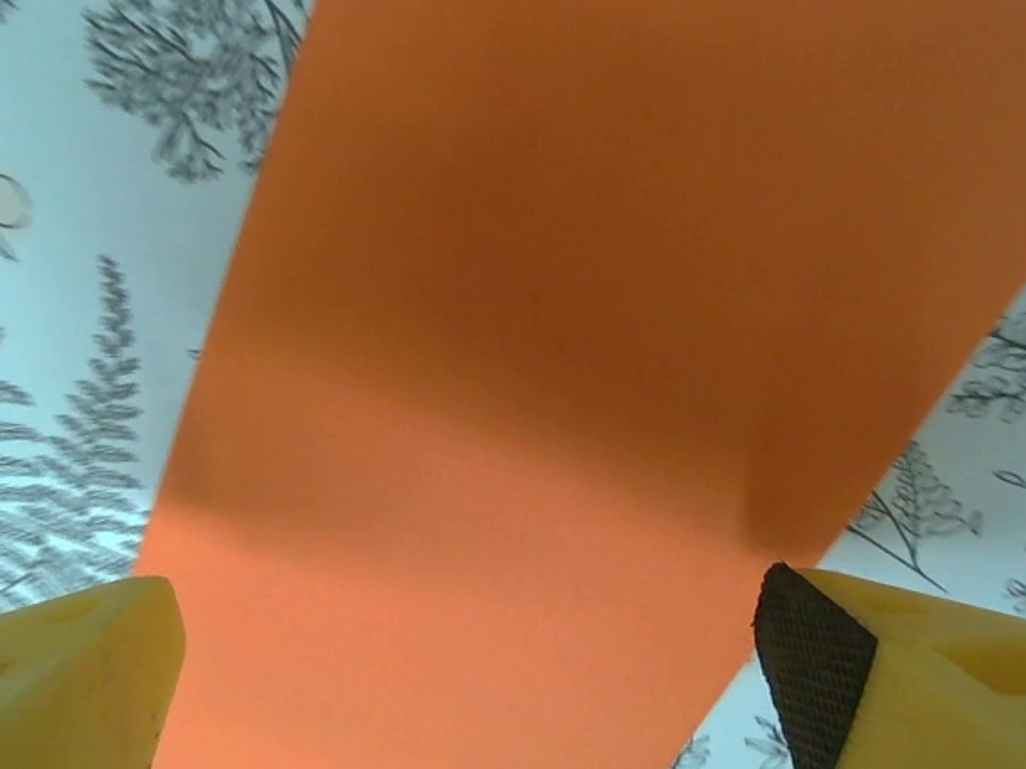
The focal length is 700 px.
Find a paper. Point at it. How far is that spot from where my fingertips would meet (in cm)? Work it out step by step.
Where the fingertips would meet: at (474, 604), depth ≈ 9.3 cm
Paper: at (604, 266), depth ≈ 9.2 cm
Ahead = object depth − fingertip depth = 9.2 − 9.3 = -0.1 cm
Right of the fingertips ≈ 1.7 cm
Down from the fingertips ≈ -4.5 cm
Straight-line distance = √(ahead² + right² + down²) = √((-0.1)² + 1.7² + (-4.5)²) = 4.8 cm
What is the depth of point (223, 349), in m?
0.100
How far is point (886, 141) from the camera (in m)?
0.085
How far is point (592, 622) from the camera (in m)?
0.111
